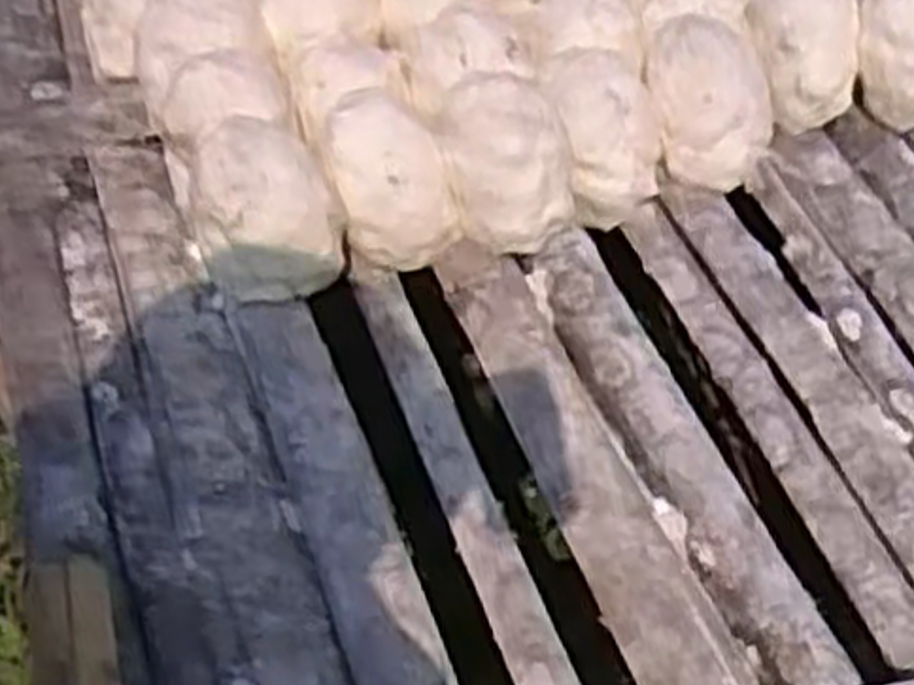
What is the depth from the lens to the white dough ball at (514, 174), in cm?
87.1
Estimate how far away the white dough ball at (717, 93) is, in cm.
93.1
